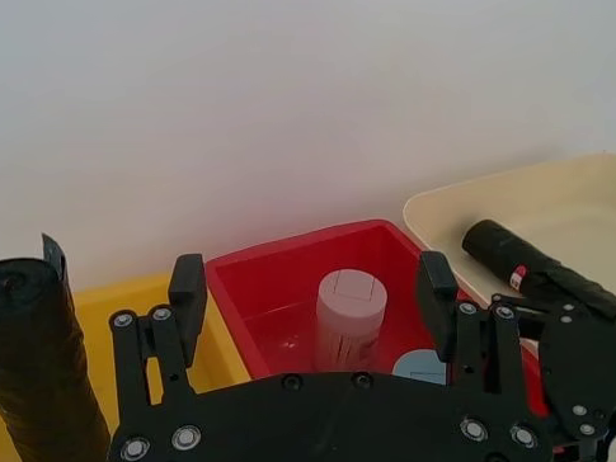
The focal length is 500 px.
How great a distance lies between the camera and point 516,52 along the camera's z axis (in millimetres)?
478

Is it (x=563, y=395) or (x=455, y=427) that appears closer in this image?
(x=455, y=427)

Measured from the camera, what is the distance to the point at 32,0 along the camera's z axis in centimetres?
28.3

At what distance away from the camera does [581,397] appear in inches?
7.89

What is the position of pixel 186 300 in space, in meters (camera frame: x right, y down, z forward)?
(-0.038, 0.022, 0.158)

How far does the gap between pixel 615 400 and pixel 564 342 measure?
0.032 metres

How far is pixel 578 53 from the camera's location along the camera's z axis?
0.514m

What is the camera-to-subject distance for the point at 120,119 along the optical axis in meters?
0.346

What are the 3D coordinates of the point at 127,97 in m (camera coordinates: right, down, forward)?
(-0.124, -0.092, 0.339)

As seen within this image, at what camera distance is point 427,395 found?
4.55 inches

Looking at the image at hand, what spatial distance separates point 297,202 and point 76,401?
255 mm

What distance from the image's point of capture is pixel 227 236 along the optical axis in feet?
1.464

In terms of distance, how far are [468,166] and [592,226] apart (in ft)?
0.565

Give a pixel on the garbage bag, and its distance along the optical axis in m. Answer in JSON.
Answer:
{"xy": [542, 283], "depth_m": 0.437}

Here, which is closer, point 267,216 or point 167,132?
point 167,132

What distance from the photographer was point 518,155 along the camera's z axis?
1.851 ft

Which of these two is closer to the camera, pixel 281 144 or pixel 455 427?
pixel 455 427

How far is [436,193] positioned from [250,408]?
1.296 feet
